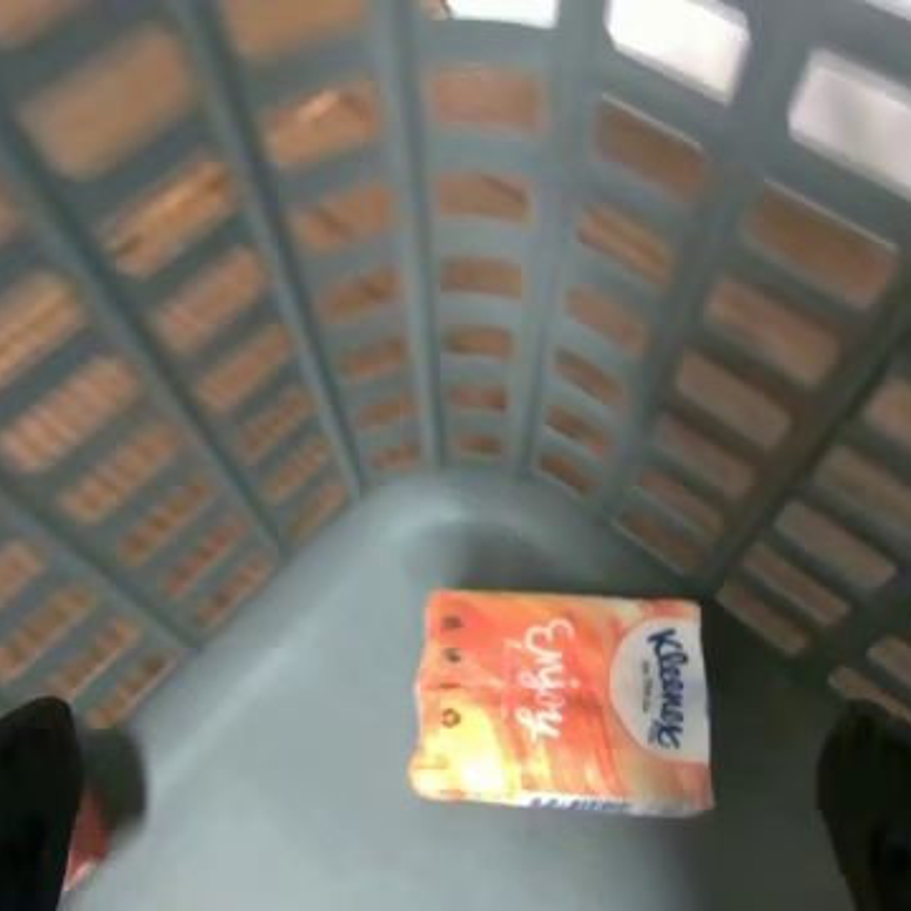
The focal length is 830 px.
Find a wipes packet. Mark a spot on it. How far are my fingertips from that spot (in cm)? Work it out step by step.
Where the fingertips would meet: pixel (439, 748), depth ≈ 9.5 cm
Wipes packet: pixel (560, 674), depth ≈ 21.3 cm
Ahead = object depth - fingertip depth = 21.3 - 9.5 = 11.8 cm
Right of the fingertips ≈ 3.0 cm
Down from the fingertips ≈ 2.2 cm
Distance = √(ahead² + right² + down²) = √(11.8² + 3.0² + 2.2²) = 12.4 cm
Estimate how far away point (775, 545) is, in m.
0.20
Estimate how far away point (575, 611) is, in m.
0.22
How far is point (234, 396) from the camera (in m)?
0.18
